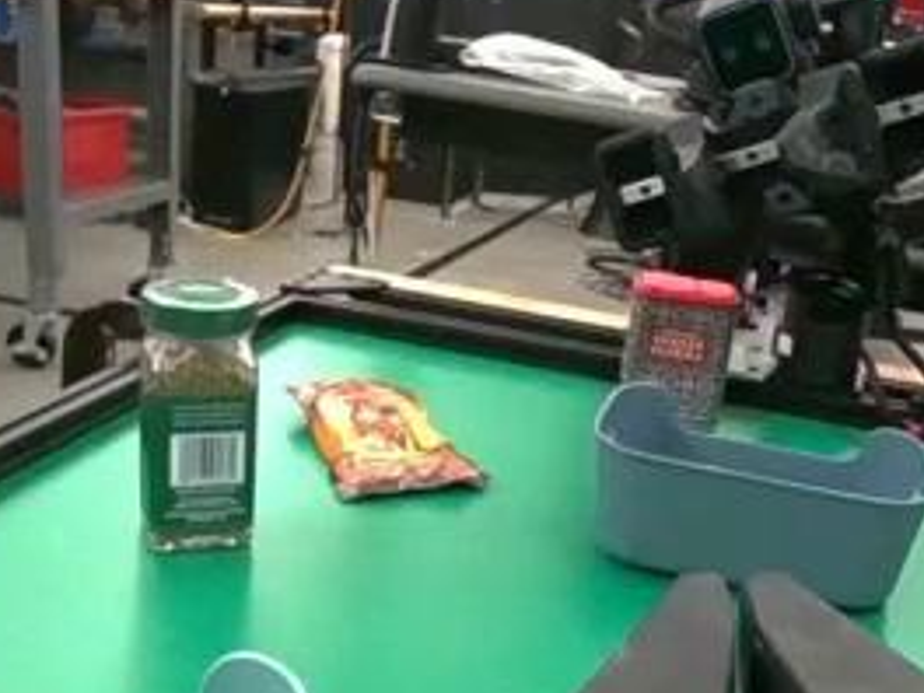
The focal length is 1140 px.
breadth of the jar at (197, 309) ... 43mm
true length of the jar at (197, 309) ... 112mm
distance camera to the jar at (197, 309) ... 448mm
